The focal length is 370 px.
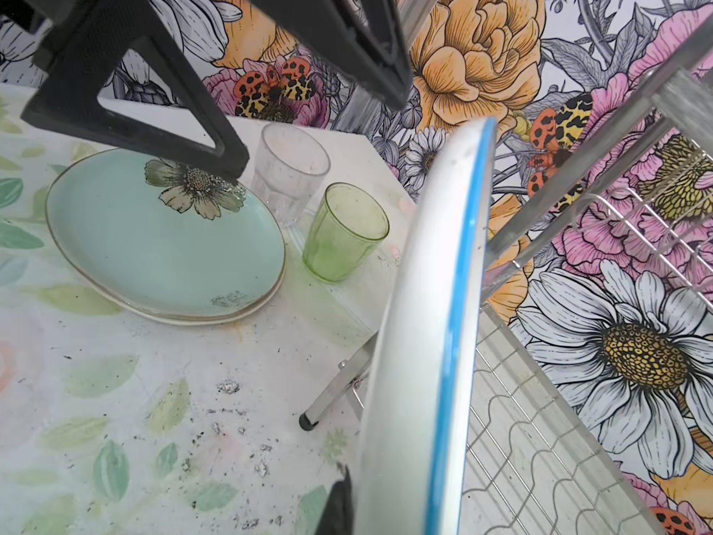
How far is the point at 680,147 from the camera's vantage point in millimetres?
458

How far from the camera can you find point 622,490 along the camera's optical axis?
1.660ft

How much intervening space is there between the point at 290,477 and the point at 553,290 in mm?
481

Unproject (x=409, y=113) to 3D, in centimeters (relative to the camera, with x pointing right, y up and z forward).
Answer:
(10.5, 27.6, 73.6)

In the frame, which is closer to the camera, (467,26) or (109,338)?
(109,338)

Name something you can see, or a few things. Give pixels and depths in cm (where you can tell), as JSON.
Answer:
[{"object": "clear glass", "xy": [290, 173]}, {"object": "pale green plate", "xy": [168, 248], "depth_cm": 37.5}, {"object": "watermelon-print plate", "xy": [425, 339], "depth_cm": 6.6}, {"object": "cream plate", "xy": [220, 317], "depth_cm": 32.8}, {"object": "green tumbler", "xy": [345, 232], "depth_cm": 39.1}]

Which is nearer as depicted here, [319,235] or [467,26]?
[319,235]

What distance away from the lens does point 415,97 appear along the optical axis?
721mm

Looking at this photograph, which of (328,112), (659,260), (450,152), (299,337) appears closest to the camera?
(450,152)

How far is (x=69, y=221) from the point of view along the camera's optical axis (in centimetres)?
32.1

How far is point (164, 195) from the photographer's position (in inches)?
15.58

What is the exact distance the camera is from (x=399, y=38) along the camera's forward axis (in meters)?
0.12

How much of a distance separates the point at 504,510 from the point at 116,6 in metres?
0.48

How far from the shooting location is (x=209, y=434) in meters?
0.29

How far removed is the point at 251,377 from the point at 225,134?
223 mm

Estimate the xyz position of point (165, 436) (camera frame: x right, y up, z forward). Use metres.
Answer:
(-0.142, -0.118, 0.277)

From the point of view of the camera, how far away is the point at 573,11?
526mm

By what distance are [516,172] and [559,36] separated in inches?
7.13
